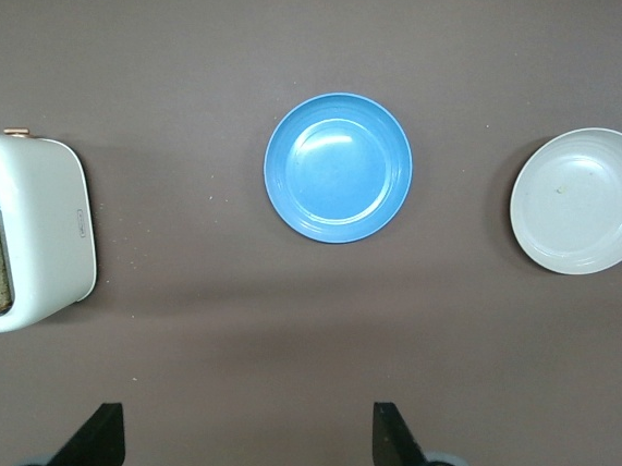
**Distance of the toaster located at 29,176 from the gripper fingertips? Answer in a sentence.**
From the fingertips, the distance to the toaster located at 29,176 comes to 429 mm.

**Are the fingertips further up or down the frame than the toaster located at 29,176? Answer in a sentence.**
The fingertips are further down in the frame.

